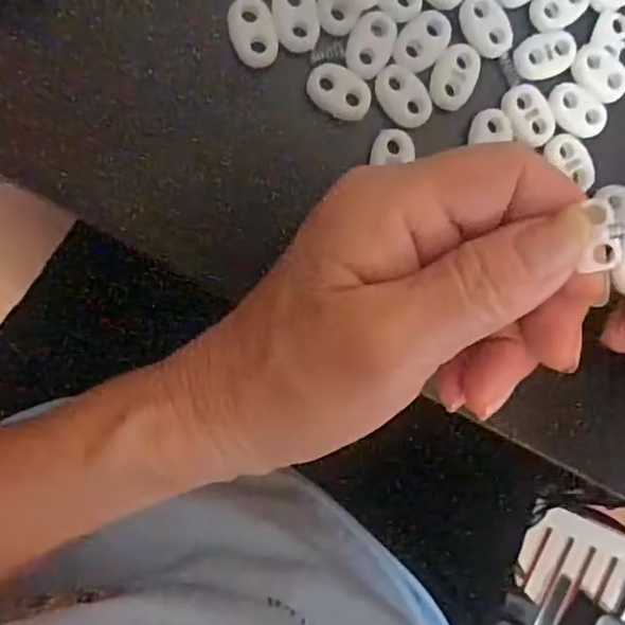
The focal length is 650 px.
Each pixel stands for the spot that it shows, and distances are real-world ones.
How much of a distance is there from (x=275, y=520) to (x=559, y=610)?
552 mm

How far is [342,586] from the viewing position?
0.993 ft

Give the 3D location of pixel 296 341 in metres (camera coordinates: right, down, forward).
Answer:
(-0.004, 0.007, 0.162)

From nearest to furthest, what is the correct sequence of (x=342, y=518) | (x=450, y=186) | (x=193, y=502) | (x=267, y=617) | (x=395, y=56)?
(x=450, y=186), (x=395, y=56), (x=267, y=617), (x=193, y=502), (x=342, y=518)

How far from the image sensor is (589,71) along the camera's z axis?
0.764ft

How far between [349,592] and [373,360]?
18.8 cm

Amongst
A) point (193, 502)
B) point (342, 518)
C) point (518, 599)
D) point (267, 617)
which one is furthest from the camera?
point (518, 599)

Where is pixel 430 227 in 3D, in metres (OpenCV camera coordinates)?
(0.029, -0.021, 0.162)

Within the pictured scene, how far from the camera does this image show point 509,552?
0.48m

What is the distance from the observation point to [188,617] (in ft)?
0.77

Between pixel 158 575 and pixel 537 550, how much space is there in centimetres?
58.8

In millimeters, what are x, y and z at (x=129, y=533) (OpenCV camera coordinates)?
(-71, 86, 253)

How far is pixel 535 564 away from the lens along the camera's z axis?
0.72 m

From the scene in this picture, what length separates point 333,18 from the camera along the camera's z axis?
22.0cm

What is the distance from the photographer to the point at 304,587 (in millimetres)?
286

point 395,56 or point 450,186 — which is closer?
point 450,186

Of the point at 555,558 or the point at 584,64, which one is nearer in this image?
the point at 584,64

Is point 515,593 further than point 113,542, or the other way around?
point 515,593

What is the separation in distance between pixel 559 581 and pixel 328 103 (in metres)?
0.68

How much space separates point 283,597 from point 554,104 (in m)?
0.22

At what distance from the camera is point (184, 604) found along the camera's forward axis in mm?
240

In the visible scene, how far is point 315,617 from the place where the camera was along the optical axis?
10.98 inches

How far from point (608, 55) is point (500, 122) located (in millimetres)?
49
